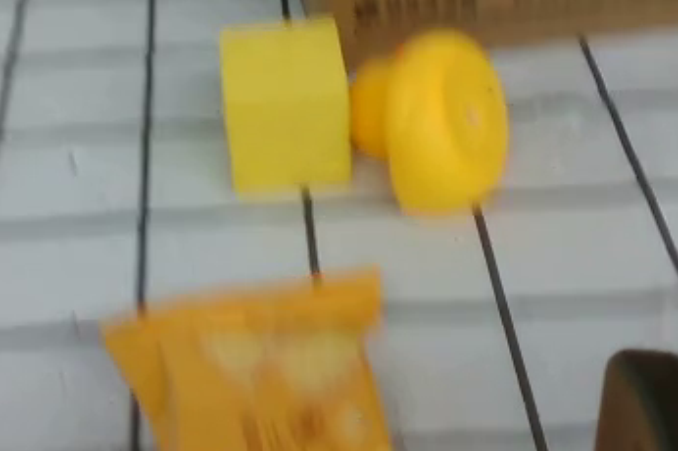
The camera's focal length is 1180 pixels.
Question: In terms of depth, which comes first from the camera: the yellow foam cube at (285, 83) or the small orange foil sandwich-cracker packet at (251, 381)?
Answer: the small orange foil sandwich-cracker packet

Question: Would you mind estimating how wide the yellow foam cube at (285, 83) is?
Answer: 35 mm

